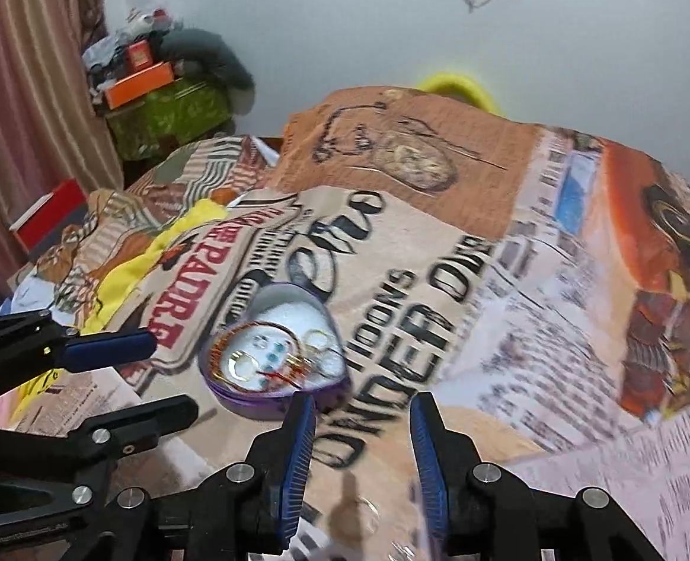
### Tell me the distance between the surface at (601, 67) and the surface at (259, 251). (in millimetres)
1237mm

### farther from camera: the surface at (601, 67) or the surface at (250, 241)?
The surface at (601, 67)

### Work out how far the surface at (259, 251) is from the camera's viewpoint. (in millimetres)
337mm

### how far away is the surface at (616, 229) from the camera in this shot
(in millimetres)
428mm

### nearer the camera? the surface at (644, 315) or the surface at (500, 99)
The surface at (644, 315)

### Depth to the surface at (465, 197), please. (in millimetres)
463mm

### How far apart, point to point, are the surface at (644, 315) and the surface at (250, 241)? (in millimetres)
456mm

